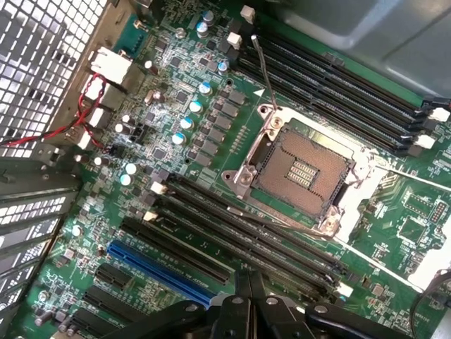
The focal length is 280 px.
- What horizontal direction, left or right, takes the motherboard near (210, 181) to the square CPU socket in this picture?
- right
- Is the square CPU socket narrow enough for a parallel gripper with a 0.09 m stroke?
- yes
